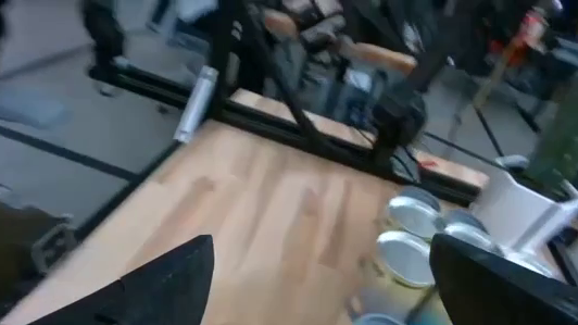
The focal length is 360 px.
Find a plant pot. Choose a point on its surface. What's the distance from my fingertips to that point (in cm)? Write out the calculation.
Where the fingertips would meet: pixel (331, 255), depth ≈ 10.9 cm
Plant pot: pixel (523, 217), depth ≈ 55.6 cm
Ahead = object depth - fingertip depth = 55.6 - 10.9 = 44.7 cm
Right of the fingertips ≈ 34.8 cm
Down from the fingertips ≈ 1.8 cm
Straight-line distance = sqrt(ahead^2 + right^2 + down^2) = sqrt(44.7^2 + 34.8^2 + 1.8^2) = 56.7 cm
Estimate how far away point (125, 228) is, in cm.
45.5
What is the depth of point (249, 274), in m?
0.448
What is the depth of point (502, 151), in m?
3.145
